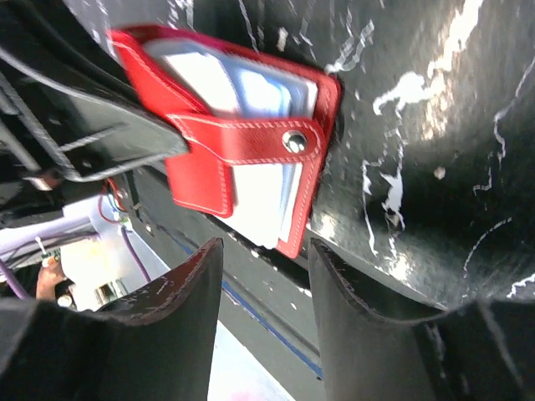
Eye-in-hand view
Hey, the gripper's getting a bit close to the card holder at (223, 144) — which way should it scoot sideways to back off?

right

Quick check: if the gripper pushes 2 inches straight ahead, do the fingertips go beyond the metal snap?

Yes.

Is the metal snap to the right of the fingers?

Yes.

